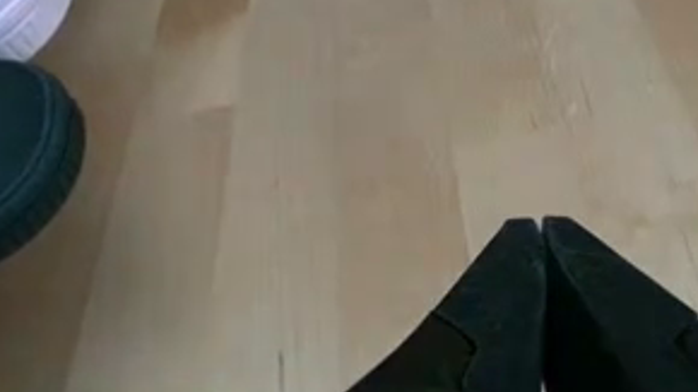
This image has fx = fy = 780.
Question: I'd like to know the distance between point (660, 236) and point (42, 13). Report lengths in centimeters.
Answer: roughly 25.8 centimeters

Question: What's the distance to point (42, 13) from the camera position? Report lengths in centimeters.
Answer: roughly 33.1 centimeters

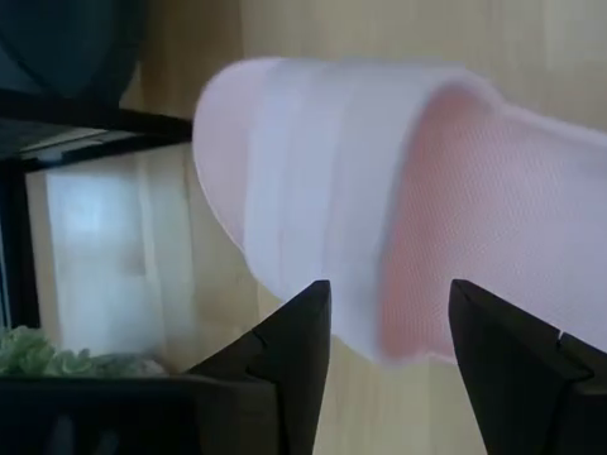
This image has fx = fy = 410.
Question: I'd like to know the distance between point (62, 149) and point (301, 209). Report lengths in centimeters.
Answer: roughly 23.0 centimeters

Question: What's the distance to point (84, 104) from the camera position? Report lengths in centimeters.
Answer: roughly 18.6 centimeters

